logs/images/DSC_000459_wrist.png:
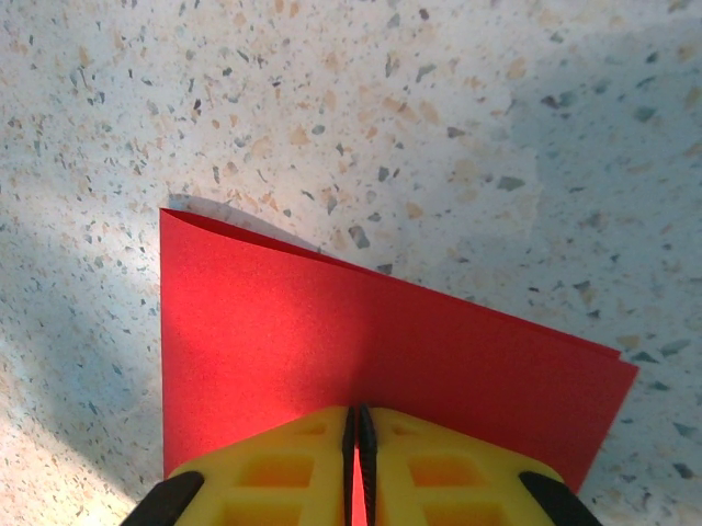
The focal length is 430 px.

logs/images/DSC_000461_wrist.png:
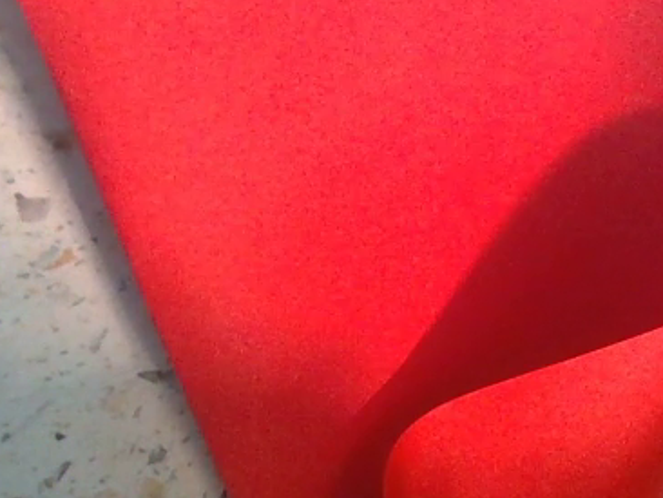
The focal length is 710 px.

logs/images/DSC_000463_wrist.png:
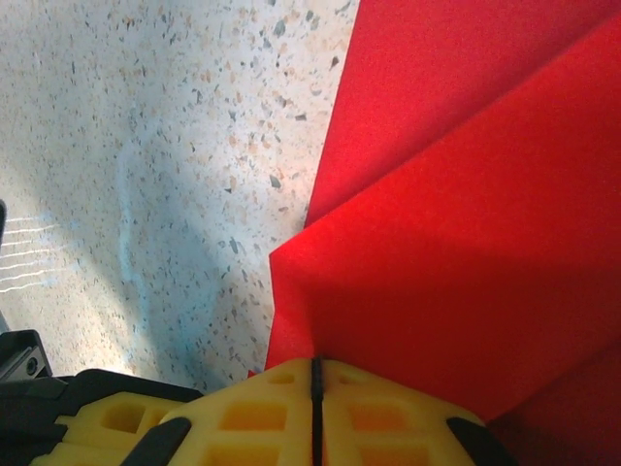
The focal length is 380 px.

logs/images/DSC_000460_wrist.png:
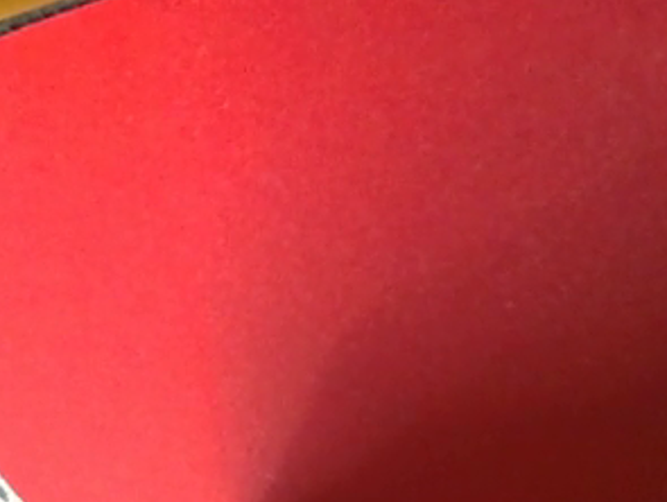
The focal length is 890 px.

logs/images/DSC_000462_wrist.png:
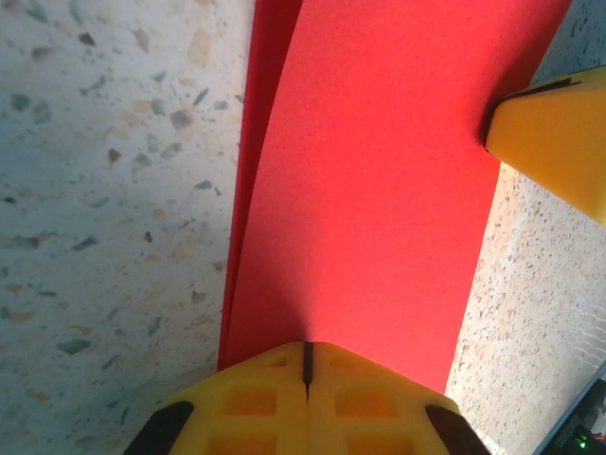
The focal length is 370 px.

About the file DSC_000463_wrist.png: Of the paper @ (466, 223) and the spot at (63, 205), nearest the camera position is the paper @ (466, 223).
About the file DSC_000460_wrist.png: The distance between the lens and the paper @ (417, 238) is 69 mm.
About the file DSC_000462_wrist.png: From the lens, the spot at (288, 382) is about 70 mm away.
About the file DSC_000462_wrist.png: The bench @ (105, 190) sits 56 mm from the camera.
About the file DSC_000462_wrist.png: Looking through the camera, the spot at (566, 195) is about 92 mm away.
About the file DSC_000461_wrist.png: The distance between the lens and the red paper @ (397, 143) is 89 mm.
